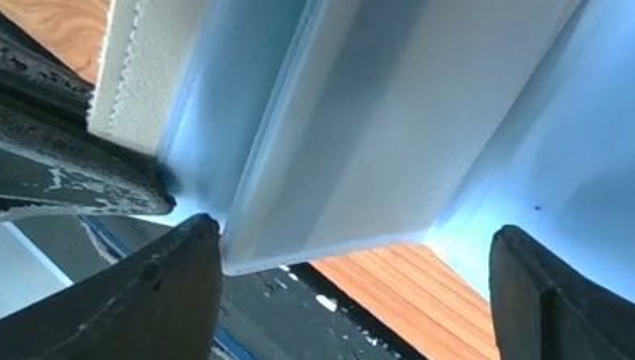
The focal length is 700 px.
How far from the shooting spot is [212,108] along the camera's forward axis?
0.393 feet

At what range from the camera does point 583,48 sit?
132mm

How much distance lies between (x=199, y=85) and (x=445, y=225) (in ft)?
0.259

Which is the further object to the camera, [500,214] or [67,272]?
[67,272]

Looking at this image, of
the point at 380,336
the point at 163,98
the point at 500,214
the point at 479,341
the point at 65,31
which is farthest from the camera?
the point at 65,31

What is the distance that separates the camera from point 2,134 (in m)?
0.122

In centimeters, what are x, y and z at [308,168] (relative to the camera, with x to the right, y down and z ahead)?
(-0.1, -0.2, 12.9)

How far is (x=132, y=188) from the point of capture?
0.132 m

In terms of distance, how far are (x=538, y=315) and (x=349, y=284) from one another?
0.119m

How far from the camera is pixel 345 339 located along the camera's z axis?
0.767 feet

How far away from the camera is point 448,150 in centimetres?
14.7

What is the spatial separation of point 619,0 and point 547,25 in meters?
0.014

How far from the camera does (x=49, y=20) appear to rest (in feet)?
0.878

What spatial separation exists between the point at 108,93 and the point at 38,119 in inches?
0.67

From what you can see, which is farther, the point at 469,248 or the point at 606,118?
the point at 469,248

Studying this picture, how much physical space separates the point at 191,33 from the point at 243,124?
0.069ft

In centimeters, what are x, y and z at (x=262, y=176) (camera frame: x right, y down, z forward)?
(-0.9, -0.1, 12.7)

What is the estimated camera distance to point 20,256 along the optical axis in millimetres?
390

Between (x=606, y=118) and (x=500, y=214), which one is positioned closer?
(x=606, y=118)

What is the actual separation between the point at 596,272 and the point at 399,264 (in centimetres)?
6.2

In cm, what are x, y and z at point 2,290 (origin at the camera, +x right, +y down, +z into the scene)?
(-18.7, 6.6, 44.0)

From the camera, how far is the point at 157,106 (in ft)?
0.395

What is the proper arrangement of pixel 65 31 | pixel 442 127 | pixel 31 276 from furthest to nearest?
pixel 31 276 > pixel 65 31 > pixel 442 127
